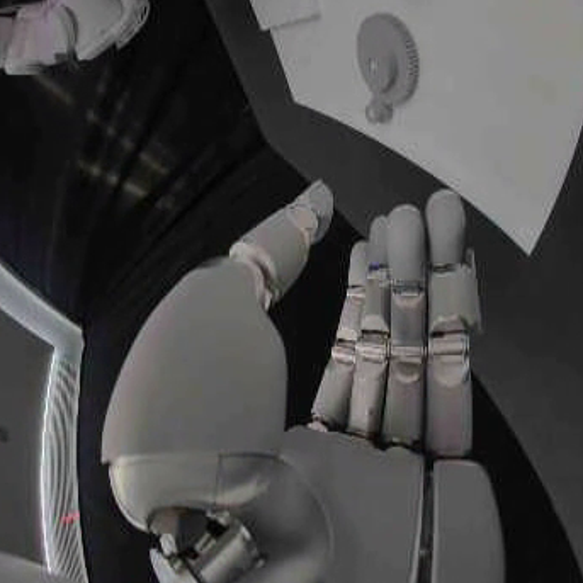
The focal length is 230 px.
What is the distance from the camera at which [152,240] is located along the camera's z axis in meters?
1.654

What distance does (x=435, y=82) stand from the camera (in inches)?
4.59

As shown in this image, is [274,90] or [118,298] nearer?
[274,90]

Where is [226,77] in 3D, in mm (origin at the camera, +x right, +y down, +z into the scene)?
(-428, -1112, 1249)

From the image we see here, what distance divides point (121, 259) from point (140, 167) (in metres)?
0.630

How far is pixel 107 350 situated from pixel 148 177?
3.275ft

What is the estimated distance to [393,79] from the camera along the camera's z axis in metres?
0.132

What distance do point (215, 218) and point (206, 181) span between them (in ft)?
1.071

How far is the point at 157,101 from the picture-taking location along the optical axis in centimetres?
111.0

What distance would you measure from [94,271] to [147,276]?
1.706 ft

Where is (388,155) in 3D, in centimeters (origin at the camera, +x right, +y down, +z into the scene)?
(10.5, -12.1, 22.7)

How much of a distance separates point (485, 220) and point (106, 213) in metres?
1.932

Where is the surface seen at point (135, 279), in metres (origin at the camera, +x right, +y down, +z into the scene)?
(-1.155, -0.074, 1.508)

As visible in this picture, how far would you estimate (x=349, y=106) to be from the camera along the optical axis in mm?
225

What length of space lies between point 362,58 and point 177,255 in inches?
61.29

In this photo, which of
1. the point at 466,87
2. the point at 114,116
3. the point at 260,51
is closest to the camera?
the point at 466,87

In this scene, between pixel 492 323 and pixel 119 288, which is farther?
pixel 119 288

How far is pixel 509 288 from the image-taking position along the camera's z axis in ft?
0.495

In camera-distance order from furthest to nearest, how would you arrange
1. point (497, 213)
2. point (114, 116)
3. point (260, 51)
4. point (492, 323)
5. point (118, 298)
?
point (118, 298) → point (114, 116) → point (260, 51) → point (492, 323) → point (497, 213)

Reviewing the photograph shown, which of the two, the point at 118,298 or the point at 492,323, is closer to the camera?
the point at 492,323

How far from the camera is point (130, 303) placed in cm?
142.9

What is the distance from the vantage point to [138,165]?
4.232 feet

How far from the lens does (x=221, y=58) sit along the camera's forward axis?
1.149 metres
